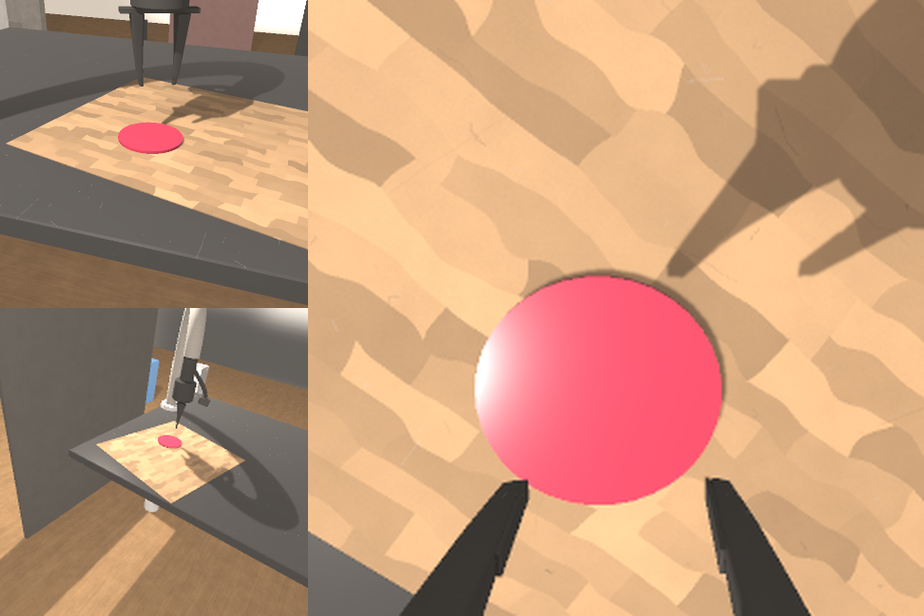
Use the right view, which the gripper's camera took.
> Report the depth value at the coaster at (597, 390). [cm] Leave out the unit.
18
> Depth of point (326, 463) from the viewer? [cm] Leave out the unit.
20
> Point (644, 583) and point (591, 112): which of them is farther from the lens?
point (644, 583)
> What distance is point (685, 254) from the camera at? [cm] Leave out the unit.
17
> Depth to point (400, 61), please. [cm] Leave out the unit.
15
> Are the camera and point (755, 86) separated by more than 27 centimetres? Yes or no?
No.
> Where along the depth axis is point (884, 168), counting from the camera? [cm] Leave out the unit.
16
